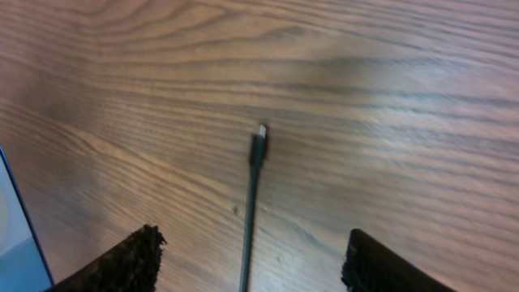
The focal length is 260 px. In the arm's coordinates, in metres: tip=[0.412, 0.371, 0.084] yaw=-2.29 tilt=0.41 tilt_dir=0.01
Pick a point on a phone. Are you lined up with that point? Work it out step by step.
Phone: pixel (26, 276)
Where the gripper would land: (294, 181)
Error right in the image ≈ -0.270 m
Error up in the image ≈ -0.122 m
Image right, in the arm's axes = (cos(yaw), sin(yaw)) = (cos(-2.29), sin(-2.29)) = (-0.659, -0.752)
Image up, in the arm's axes = (-sin(yaw), cos(yaw)) = (0.752, -0.659)
Move = error right * image right + error up * image up = -0.270 * (-0.659, -0.752) + (-0.122) * (0.752, -0.659) = (0.086, 0.283) m
Target = tip + move = (0.412, 0.371) + (0.086, 0.283) = (0.498, 0.654) m
Distance to move = sqrt(0.086^2 + 0.283^2) = 0.296 m
Lined up (within 0.02 m)? 0.296 >= 0.02, so no
